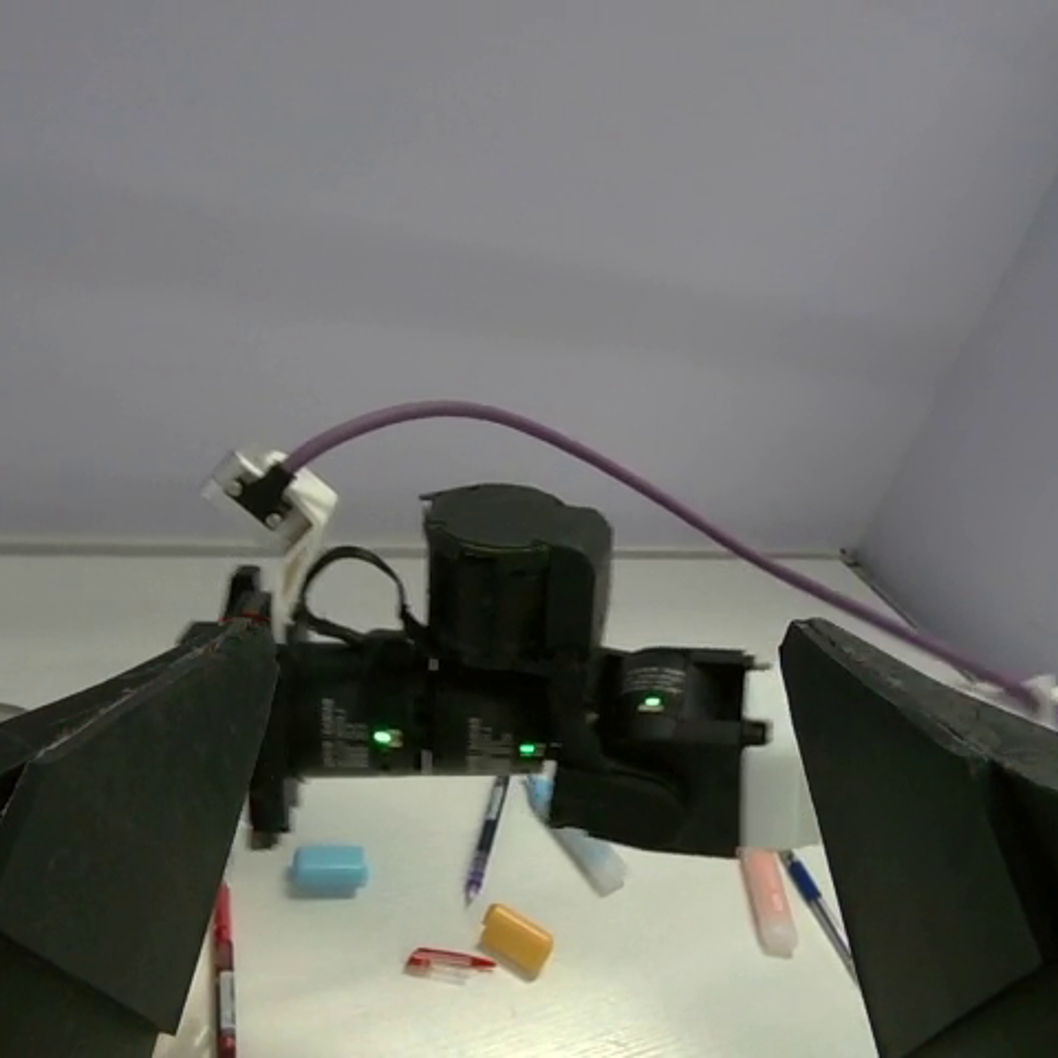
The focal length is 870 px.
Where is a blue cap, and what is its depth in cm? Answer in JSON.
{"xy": [325, 869], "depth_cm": 50.0}
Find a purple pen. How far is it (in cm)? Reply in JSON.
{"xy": [492, 803], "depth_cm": 59.2}
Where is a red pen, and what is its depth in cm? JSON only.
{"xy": [223, 946], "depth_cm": 45.8}
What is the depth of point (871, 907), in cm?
11.1
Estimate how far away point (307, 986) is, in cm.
45.7
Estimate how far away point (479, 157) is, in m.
0.680
